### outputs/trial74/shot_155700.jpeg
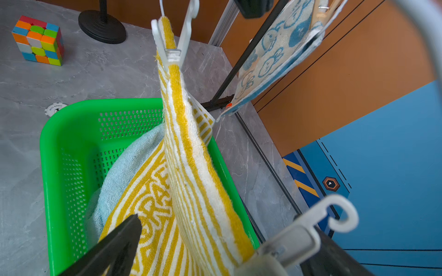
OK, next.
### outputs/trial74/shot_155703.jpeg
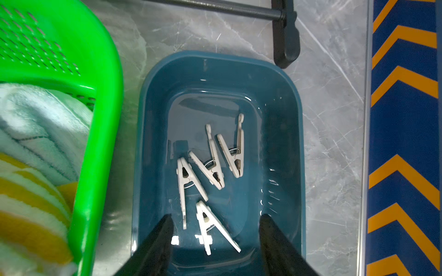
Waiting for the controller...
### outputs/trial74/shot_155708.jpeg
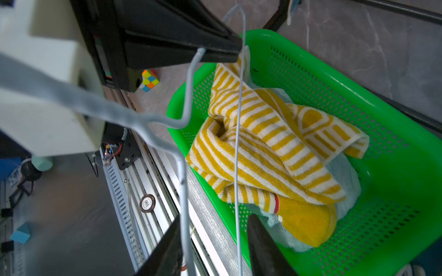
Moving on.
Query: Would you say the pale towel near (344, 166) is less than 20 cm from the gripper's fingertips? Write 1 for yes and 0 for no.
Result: 0
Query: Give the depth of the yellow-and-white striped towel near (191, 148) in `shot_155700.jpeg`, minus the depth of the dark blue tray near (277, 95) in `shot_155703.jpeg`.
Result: -7.4 cm
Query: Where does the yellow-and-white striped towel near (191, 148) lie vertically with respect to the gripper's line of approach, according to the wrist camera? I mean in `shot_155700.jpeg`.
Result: Up: 2.8 cm
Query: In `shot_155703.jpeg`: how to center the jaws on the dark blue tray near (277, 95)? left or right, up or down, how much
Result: Right: 7.3 cm / up: 4.3 cm
